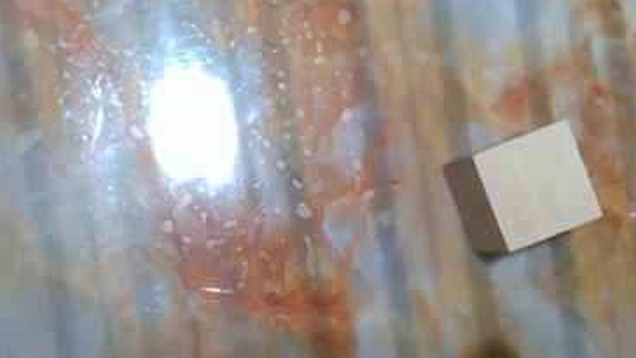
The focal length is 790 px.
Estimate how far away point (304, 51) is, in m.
0.42
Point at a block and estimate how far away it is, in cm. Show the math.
Location: (521, 187)
Endpoints: (462, 215), (584, 168)
Span in the image = sqrt((584 - 462)**2 + (215 - 168)**2) = 131 px
Physical span ~ 6.2 cm
Distance from the camera = focal length * physical span / span in the image = 790 * 6.2 / 131 = 37.4 cm
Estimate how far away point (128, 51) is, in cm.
42.1
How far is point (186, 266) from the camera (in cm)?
42.6
